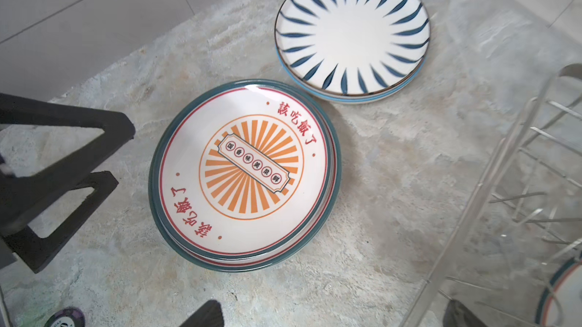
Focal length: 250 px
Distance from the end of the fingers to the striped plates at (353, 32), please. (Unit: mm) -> 337 mm
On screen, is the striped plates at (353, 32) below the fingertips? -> no
